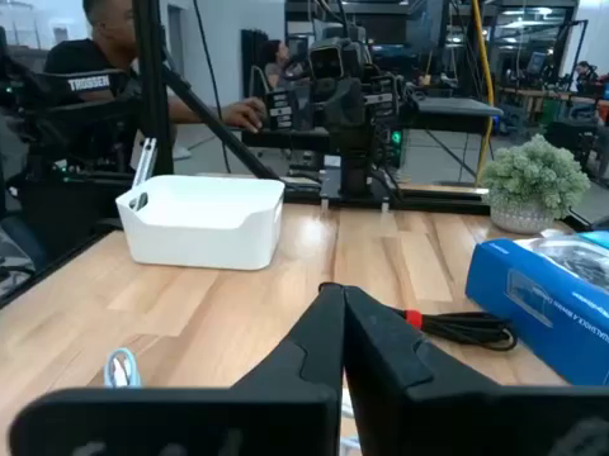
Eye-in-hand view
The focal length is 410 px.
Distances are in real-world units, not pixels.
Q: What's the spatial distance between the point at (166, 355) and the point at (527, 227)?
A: ~543 millimetres
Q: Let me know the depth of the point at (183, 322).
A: ~406 millimetres
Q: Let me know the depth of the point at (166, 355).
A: ~359 millimetres
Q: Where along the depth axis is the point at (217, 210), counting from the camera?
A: ~599 millimetres
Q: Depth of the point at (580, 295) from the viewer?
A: ~335 millimetres
